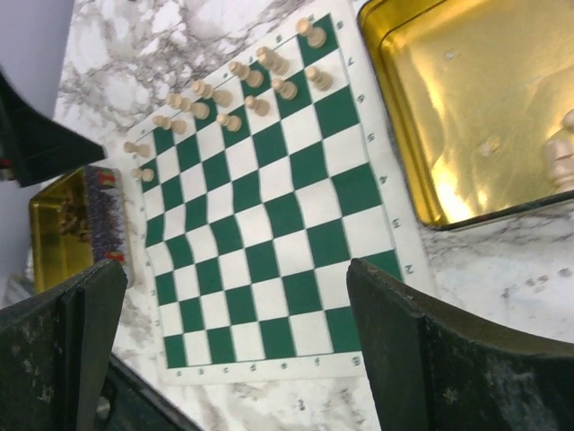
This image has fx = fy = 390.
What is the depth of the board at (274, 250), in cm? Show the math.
Actual size ≈ 33.2 cm
Edges: (223, 66), (310, 377)
Size in the image = sqrt((310 - 223)^2 + (377 - 66)^2) = 323 px
Distance = focal length * actual size / size in the image = 390 * 33.2 / 323 = 40.1 cm
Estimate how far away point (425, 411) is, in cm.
8.3
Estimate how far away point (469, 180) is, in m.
0.276
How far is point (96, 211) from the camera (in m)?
0.497
